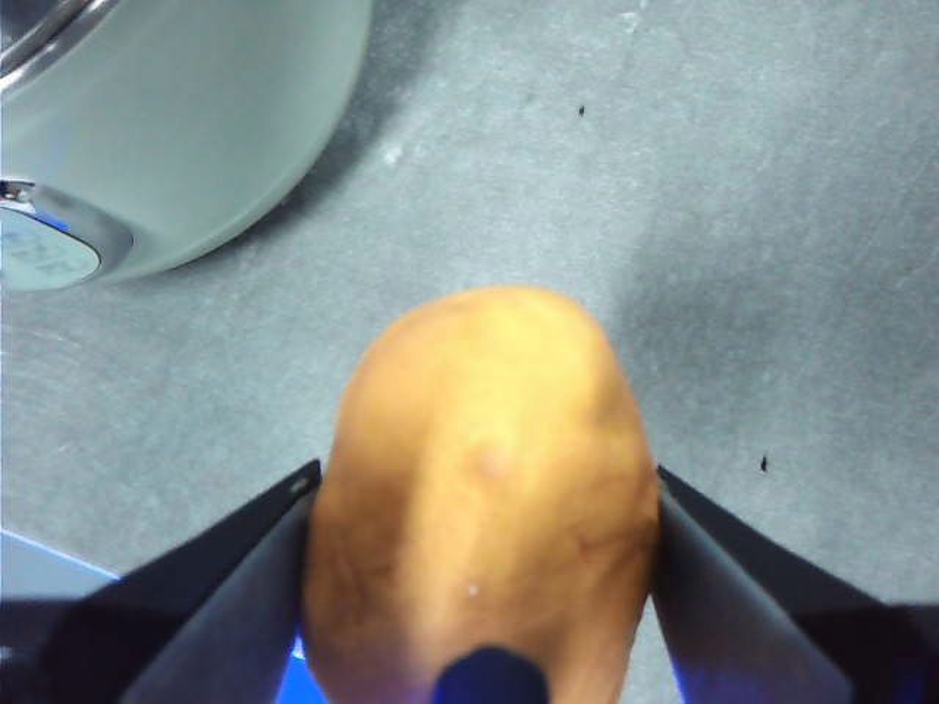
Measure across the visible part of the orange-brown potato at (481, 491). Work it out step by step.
Real size ≈ 5.5 cm
Edges: (481, 288), (481, 646)
Size in pixels = 646 - 288 = 358 px
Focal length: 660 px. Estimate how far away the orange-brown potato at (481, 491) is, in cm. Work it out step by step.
Depth = focal length * real size / size in pixels = 660 * 5.5 / 358 = 10.1 cm
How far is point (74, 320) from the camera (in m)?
0.317
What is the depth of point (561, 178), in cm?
28.9
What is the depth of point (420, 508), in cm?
8.9
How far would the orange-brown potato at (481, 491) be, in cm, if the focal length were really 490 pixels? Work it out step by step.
Depth = focal length * real size / size in pixels = 490 * 5.5 / 358 = 7.5 cm
